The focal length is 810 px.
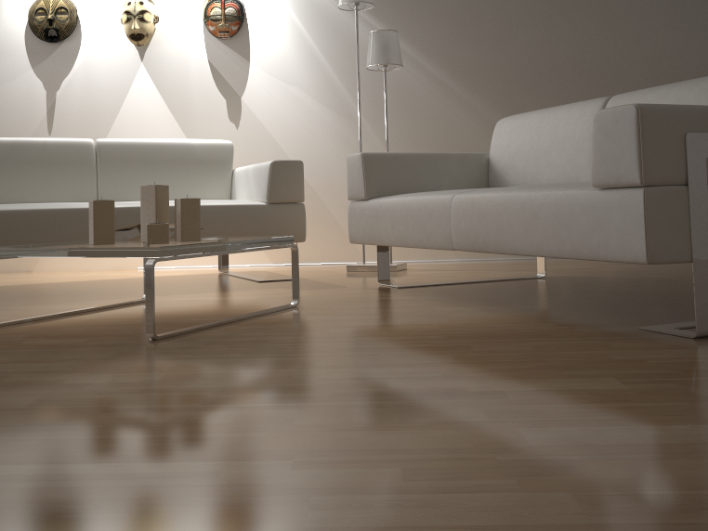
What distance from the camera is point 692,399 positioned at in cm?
144

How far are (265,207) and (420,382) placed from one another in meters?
2.27

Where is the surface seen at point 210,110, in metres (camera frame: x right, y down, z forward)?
(-0.90, -0.97, 4.98)

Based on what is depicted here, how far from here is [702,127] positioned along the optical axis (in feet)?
6.64

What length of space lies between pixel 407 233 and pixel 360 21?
92.0 inches

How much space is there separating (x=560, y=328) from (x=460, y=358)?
52 cm

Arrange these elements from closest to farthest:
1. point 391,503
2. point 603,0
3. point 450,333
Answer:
point 391,503, point 450,333, point 603,0

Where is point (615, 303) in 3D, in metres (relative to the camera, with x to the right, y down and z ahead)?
(0.87, 0.12, 2.78)

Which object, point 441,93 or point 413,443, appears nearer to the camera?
point 413,443

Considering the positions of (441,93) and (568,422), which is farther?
(441,93)

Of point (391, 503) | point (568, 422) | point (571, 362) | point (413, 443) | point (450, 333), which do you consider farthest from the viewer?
point (450, 333)

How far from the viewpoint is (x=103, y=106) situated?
4.99m

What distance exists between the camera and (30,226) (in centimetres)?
336

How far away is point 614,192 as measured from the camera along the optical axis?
80.7 inches

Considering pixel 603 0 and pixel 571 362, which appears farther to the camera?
pixel 603 0

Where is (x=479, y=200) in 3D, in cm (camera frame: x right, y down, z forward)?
(40, -21, 260)

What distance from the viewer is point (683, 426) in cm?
128

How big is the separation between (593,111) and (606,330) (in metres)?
1.16

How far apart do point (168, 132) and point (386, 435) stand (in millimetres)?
4067

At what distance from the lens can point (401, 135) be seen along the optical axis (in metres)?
4.97

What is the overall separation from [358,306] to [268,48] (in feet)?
8.60

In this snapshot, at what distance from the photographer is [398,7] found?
16.1ft

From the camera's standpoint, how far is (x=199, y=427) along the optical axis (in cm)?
133
